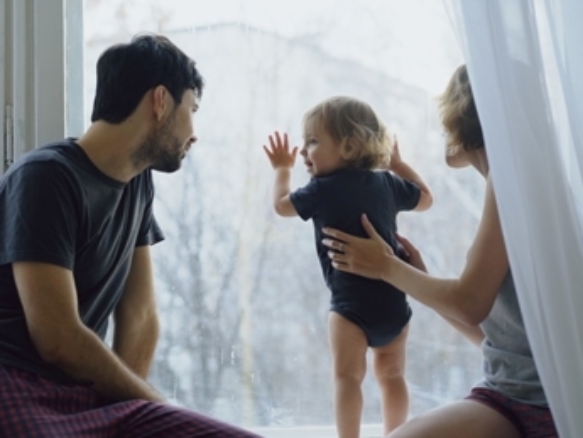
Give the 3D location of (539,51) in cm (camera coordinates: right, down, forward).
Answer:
(44, -30, 187)

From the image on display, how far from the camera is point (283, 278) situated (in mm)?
2238

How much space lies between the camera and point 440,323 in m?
2.30

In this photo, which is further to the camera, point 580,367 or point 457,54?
point 457,54

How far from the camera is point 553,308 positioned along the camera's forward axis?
184 centimetres

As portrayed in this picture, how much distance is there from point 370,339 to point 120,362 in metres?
0.54

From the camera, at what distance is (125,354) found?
206 centimetres

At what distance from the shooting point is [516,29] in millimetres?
1859

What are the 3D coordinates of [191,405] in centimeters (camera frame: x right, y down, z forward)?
(-21, 39, 224)

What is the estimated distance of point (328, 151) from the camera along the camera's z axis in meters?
2.15

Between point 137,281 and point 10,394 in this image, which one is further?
point 137,281

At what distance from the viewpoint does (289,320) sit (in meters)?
2.25

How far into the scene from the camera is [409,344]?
2294 millimetres

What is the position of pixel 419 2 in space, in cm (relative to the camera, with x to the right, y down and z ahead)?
(27, -46, 224)

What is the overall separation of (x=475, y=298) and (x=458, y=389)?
41 centimetres

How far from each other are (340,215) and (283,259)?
0.18m

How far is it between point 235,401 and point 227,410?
0.08ft

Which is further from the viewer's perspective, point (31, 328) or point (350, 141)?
point (350, 141)

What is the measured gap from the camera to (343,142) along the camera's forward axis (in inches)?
83.9

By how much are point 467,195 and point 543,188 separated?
443mm

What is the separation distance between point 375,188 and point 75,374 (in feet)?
2.35
